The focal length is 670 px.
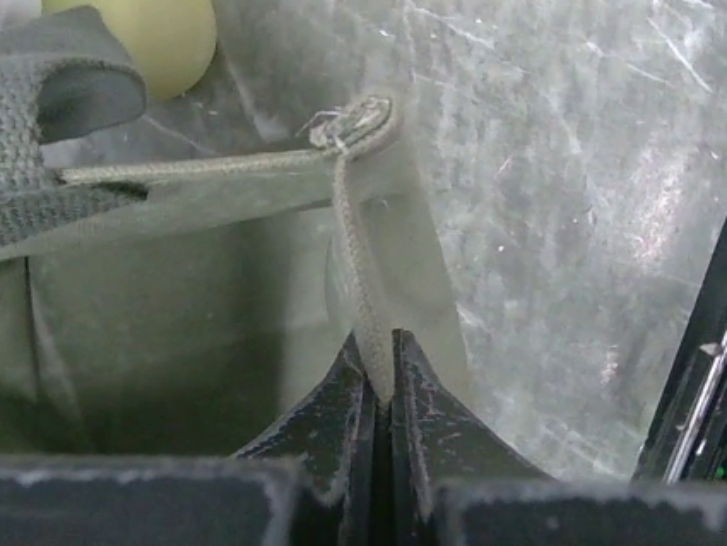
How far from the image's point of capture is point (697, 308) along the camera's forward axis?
1.268ft

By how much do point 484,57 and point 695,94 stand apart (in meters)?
0.115

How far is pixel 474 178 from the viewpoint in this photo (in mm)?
374

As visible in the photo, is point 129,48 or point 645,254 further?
point 645,254

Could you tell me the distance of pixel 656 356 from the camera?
0.391 metres

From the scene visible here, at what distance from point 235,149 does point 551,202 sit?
0.182m

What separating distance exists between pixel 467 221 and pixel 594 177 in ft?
0.244

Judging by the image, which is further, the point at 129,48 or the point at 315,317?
the point at 315,317

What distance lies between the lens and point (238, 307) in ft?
1.361

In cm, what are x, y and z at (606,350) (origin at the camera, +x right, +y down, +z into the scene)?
(14.5, 4.6, 39.3)

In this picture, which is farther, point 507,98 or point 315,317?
point 315,317

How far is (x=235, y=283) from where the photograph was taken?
1.359 ft

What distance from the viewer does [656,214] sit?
1.208 ft

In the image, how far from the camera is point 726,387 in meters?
0.391

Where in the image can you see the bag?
(105, 307)

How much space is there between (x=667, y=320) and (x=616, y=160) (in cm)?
10.1

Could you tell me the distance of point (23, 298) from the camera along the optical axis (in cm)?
40.6

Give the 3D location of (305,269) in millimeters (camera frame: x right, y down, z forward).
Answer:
(-35, -2, 410)
